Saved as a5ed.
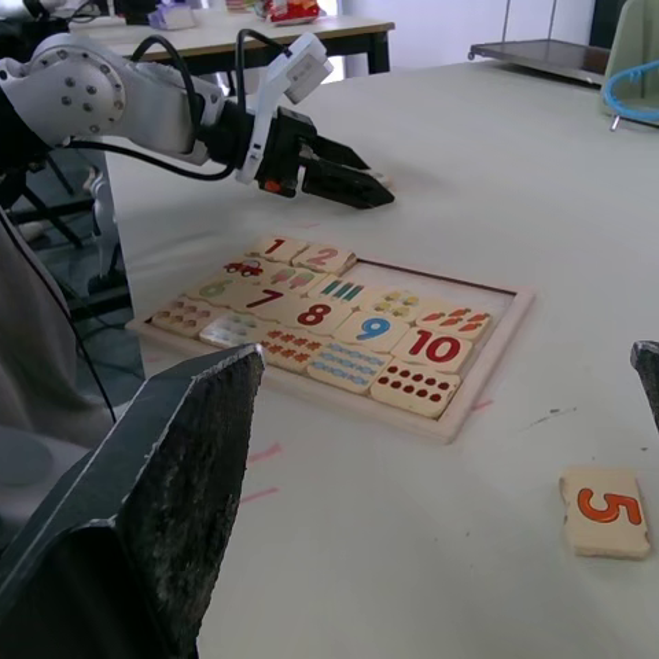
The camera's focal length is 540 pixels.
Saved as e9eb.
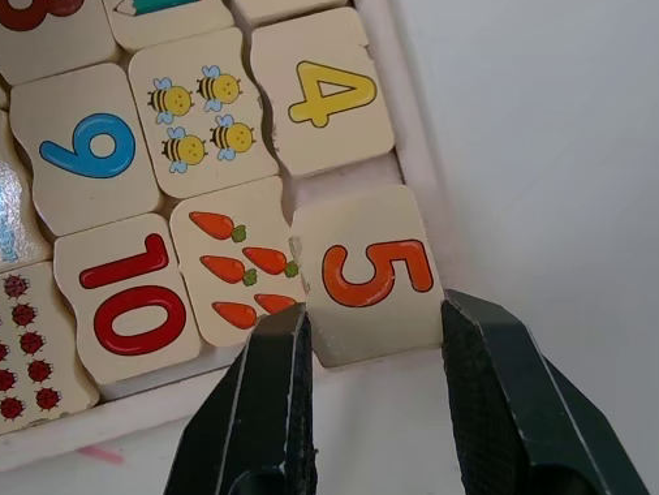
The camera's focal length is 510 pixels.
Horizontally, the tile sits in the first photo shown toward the right.
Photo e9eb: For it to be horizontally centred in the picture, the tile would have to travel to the right.
